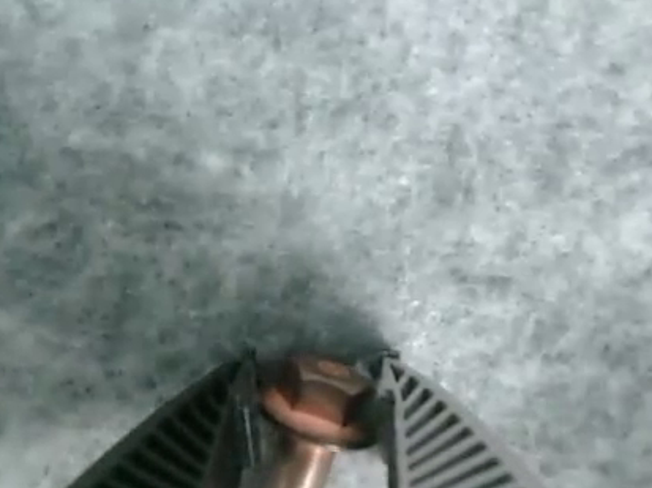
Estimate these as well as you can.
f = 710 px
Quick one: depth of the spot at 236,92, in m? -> 0.118 m.
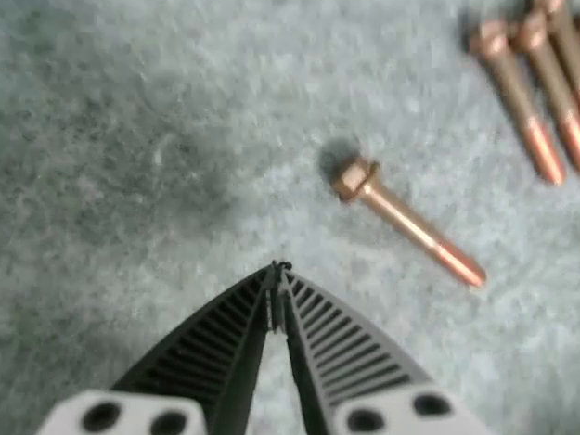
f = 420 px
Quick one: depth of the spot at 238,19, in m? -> 0.161 m.
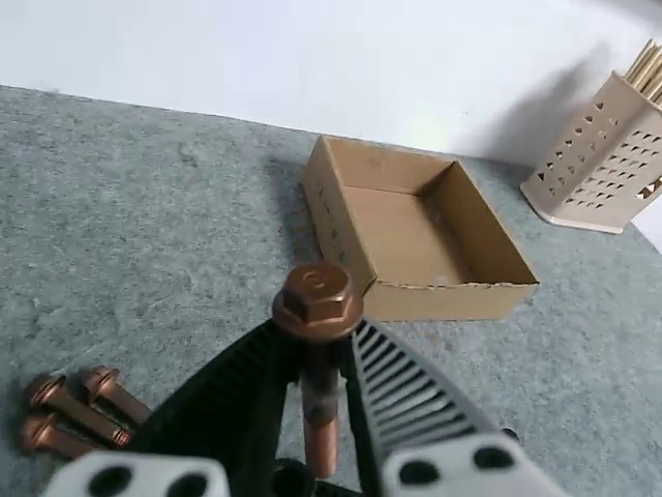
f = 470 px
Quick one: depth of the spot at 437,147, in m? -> 0.597 m.
